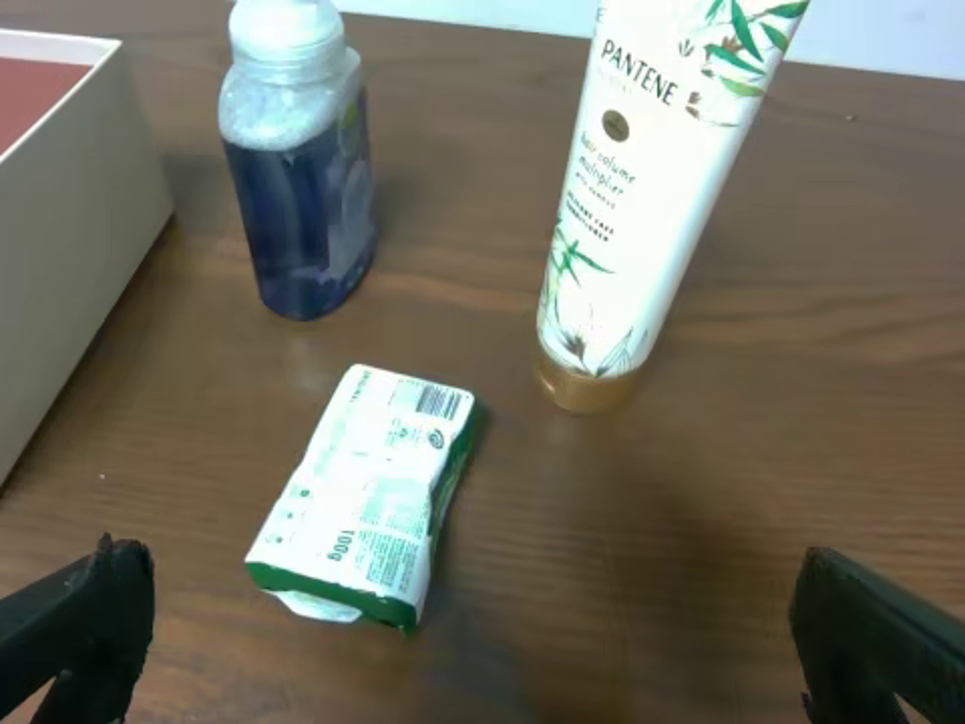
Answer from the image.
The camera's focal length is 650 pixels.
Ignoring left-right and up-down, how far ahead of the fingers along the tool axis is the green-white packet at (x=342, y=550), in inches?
That'd be 3.3 inches.
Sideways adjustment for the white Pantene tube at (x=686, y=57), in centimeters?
Best guess: 5.5 centimeters right.
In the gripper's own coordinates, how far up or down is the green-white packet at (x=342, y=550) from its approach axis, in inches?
It's 2.5 inches down in the gripper's frame.
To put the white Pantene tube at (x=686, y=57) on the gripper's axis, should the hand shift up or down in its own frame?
Shift up.
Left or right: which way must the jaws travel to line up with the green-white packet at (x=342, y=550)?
That's left.
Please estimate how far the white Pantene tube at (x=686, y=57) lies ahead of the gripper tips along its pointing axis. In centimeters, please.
The white Pantene tube at (x=686, y=57): 11.1 centimeters.
